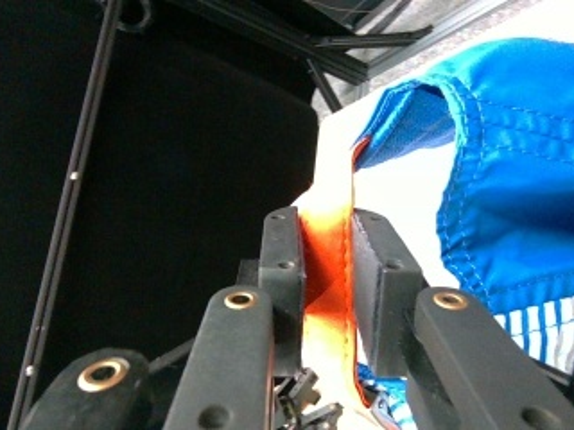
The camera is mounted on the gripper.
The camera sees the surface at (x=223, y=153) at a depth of 57.2 inches.
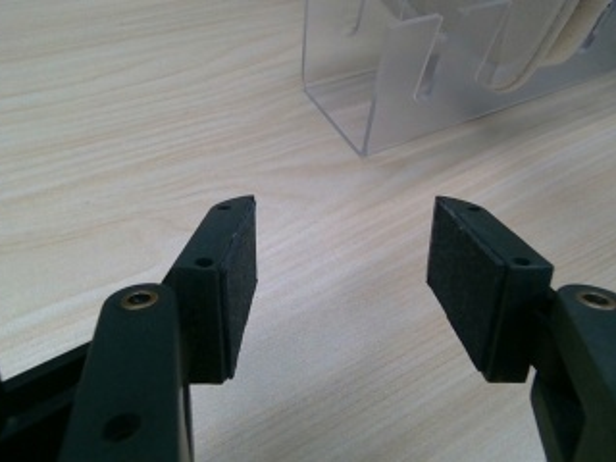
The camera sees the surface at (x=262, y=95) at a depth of 9.4 inches.
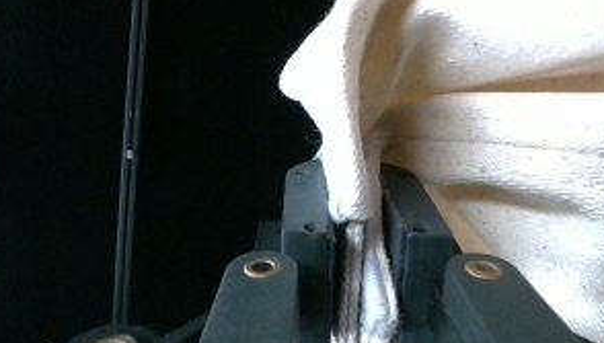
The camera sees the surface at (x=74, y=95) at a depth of 44.8 inches.
